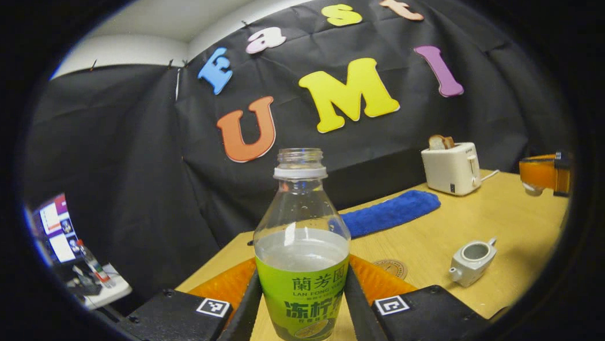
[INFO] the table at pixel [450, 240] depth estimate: 24.6 centimeters
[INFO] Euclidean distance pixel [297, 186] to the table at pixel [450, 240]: 36.4 centimeters
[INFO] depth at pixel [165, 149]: 69.5 centimeters
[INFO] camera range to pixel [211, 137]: 76.0 centimeters
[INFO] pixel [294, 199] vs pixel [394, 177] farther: pixel [394, 177]
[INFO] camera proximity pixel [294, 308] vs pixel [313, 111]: pixel [294, 308]
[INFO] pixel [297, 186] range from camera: 9.2 centimeters
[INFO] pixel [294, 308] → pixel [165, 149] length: 92.7 centimeters
